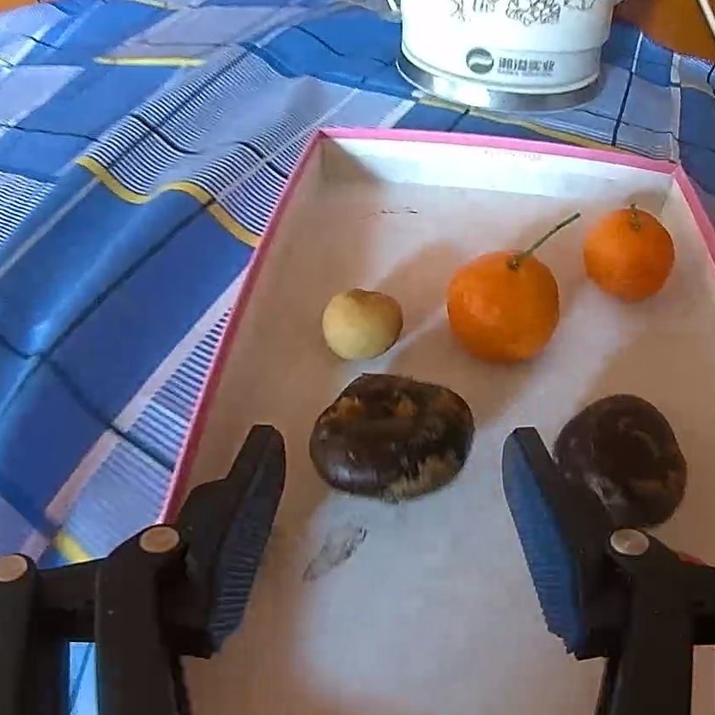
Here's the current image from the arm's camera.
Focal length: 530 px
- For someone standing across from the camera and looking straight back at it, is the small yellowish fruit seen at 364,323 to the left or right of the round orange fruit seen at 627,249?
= right
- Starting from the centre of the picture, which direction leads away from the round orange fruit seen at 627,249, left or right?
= left
